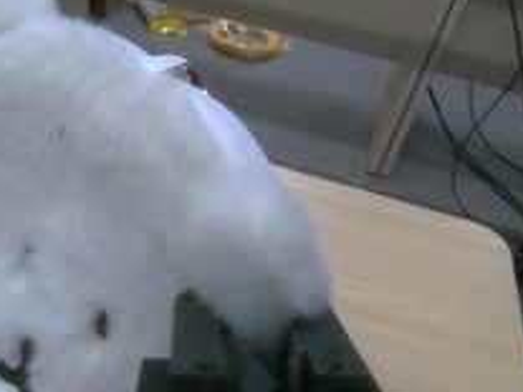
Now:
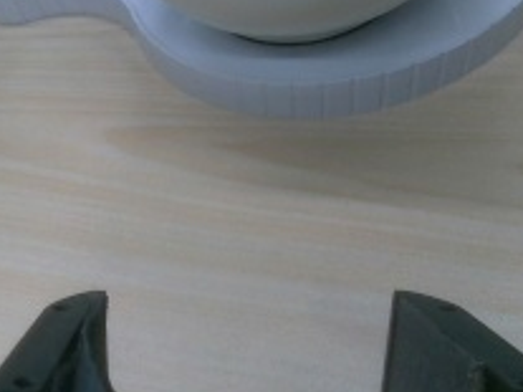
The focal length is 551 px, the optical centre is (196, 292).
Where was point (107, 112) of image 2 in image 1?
out of view
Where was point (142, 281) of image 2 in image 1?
out of view
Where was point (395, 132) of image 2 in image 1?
out of view
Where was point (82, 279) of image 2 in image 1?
out of view
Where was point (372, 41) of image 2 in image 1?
out of view
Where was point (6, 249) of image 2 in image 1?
out of view
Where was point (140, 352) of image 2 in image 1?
out of view
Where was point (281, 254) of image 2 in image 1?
out of view
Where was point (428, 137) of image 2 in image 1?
out of view
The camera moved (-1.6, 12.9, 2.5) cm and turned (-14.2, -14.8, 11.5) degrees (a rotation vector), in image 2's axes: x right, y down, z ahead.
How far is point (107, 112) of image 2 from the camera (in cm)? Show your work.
In image 1: out of view, so can't triangulate
Depth by eye ≈ 22.1 cm
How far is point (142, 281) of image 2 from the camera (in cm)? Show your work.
In image 1: out of view, so can't triangulate
Depth by eye ≈ 18.0 cm
